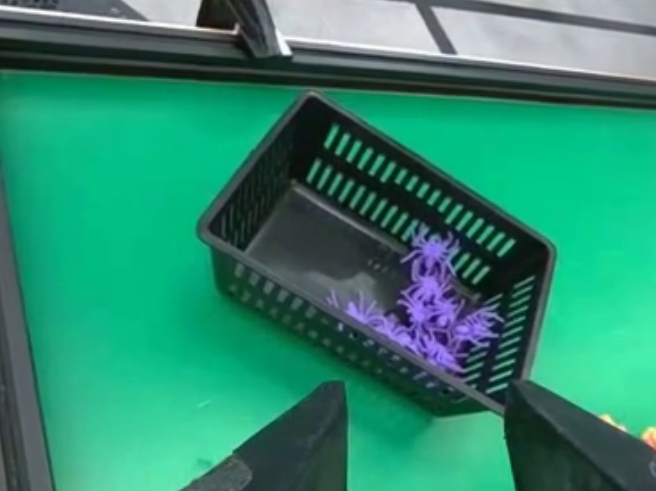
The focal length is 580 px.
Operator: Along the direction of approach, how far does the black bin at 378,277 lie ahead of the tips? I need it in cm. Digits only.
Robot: 20.4
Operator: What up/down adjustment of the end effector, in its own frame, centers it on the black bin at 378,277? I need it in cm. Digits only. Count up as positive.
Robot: -3.5
